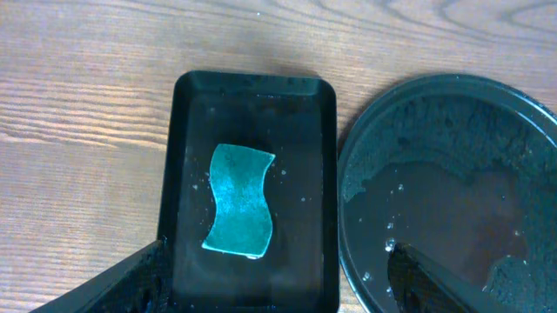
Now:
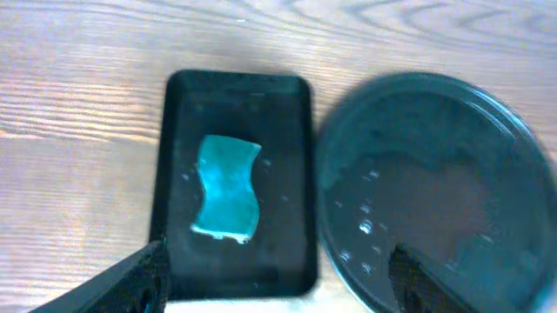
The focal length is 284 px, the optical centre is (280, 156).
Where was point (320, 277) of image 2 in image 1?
[341, 302]
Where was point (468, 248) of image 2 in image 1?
[502, 272]
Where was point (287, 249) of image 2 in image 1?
[303, 269]
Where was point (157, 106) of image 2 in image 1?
[166, 109]
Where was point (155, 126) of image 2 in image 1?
[163, 131]
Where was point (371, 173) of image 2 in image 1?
[396, 185]
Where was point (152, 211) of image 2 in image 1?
[159, 227]
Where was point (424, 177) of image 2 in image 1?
[455, 192]
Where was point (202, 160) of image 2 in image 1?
[213, 171]
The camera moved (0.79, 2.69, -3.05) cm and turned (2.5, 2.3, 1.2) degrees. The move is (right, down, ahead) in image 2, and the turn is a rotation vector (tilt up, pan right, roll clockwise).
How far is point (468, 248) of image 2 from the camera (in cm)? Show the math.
Match in image 1: (502, 272)
Lens distortion: small
Corrected for the turn = (502, 272) rotated by (-2.5, -2.3, -1.2) degrees = (490, 278)
Disparity in y = 278 - 248 = 30 px
Pixels from centre = 278 - 156 = 122 px
Depth = (focal length * move down - pixels from centre * move ahead) / disparity = (284 * 2.69 - 122 * (-3.05)) / 30 = (763.96 - (-372.1)) / 30 = 1136.06 / 30 = 37.9 cm
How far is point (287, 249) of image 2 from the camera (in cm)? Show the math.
Match in image 1: (303, 269)
Lens distortion: small
Corrected for the turn = (303, 269) rotated by (-2.5, -2.3, -1.2) degrees = (294, 283)
Disparity in y = 283 - 249 = 34 px
Pixels from centre = 283 - 156 = 127 px
Depth = (focal length * move down - pixels from centre * move ahead) / disparity = (284 * 2.69 - 127 * (-3.05)) / 34 = (763.96 - (-387.35)) / 34 = 1151.31 / 34 = 33.9 cm
